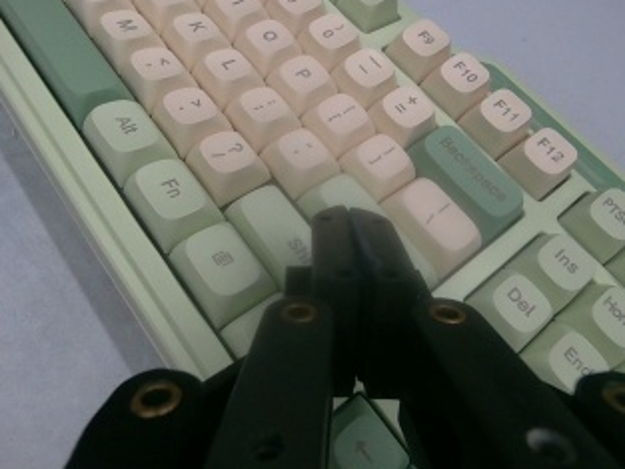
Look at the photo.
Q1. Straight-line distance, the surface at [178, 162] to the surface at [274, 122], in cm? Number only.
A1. 3.0

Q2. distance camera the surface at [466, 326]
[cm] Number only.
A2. 6.9

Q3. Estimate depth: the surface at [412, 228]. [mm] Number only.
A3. 120

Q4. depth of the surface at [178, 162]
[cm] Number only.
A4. 11.4

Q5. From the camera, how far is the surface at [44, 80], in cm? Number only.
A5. 12.9

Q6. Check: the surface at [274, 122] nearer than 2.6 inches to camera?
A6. no

